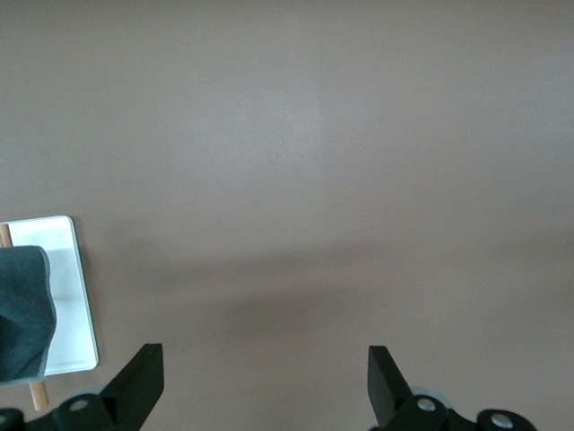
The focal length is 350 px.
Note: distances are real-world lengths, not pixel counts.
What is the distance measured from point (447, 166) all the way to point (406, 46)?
7.45 inches

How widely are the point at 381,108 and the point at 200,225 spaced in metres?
0.325

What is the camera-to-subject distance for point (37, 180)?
0.509 meters

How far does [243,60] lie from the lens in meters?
0.504

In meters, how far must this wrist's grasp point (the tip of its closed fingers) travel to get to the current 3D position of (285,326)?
0.399

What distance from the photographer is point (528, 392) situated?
0.577 meters

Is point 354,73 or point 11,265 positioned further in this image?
point 354,73

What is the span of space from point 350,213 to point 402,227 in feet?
0.279

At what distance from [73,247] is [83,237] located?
0.068 ft

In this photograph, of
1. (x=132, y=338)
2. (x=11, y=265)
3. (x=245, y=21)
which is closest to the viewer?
(x=11, y=265)

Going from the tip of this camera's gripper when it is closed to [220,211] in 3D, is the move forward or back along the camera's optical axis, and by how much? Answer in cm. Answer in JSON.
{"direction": "forward", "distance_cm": 36.1}

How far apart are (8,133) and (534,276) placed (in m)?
0.836

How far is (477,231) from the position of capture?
54.5 centimetres

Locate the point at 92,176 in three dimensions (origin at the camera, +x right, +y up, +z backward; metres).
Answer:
(-0.292, 0.064, -0.512)

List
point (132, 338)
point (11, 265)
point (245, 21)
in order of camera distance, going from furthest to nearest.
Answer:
1. point (132, 338)
2. point (245, 21)
3. point (11, 265)

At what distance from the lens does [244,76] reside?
50.6 centimetres

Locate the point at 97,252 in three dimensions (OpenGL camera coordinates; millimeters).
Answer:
(-292, -50, -524)

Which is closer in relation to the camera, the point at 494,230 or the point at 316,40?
the point at 316,40

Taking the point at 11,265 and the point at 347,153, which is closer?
the point at 11,265

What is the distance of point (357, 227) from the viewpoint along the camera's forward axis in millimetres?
536

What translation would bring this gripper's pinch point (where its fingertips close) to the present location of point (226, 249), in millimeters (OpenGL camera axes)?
(-86, 17, -367)

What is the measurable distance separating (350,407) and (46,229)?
1.804 ft

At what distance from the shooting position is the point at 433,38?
0.511 meters

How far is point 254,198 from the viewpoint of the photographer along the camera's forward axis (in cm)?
52.5

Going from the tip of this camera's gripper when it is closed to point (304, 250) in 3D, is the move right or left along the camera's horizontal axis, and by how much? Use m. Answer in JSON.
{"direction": "right", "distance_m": 0.033}

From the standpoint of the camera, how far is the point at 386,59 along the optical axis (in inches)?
20.14

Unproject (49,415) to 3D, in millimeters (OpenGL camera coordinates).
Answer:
(-73, -60, -106)
